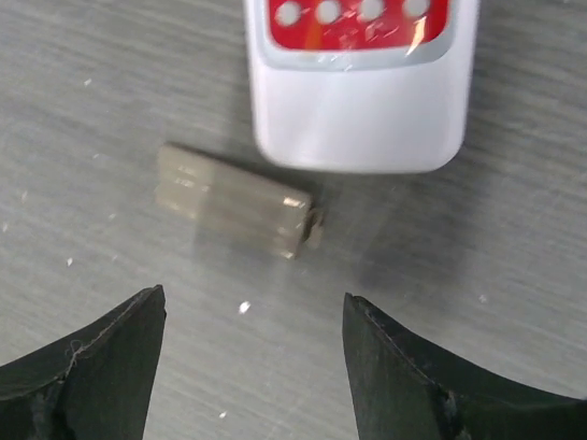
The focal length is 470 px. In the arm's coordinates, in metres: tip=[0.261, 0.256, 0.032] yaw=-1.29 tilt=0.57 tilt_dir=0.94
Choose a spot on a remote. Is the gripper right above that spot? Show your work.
Remote: pixel (360, 54)
Going straight down, the gripper lands at: (271, 276)
Error right in the image ≈ 0.029 m
Error up in the image ≈ 0.074 m
Image right, in the arm's axes = (cos(yaw), sin(yaw)) = (cos(-1.29), sin(-1.29)) = (0.277, -0.961)
Image up, in the arm's axes = (-sin(yaw), cos(yaw)) = (0.961, 0.277)
Move = error right × image right + error up × image up = 0.029 × (0.277, -0.961) + 0.074 × (0.961, 0.277) = (0.079, -0.007) m
New position = tip + move = (0.261, 0.256) + (0.079, -0.007) = (0.340, 0.249) m
Length of the move = √(0.079² + (-0.007)²) = 0.079 m
Lined up (within 0.02 m)? 0.079 ≥ 0.02, so no
